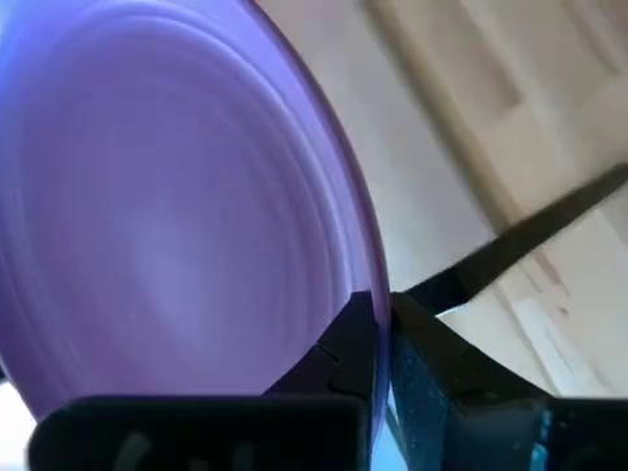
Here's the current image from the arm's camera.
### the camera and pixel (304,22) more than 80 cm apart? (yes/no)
No.

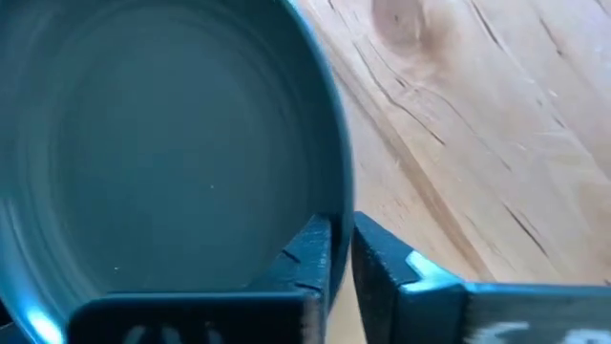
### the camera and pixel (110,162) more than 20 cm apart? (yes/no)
No.

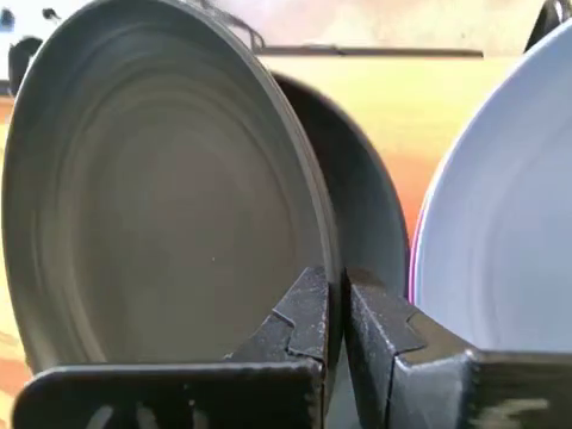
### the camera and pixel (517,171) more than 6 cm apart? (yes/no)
Yes.

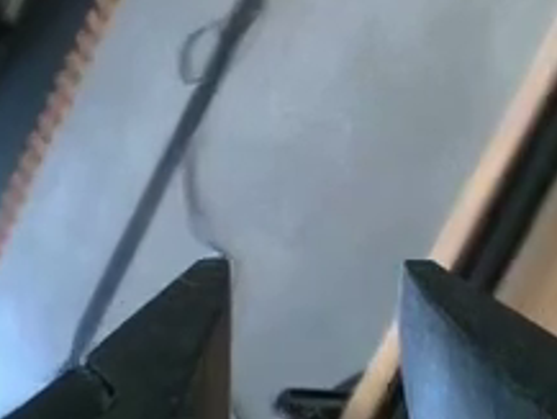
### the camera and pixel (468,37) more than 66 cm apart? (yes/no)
Yes.

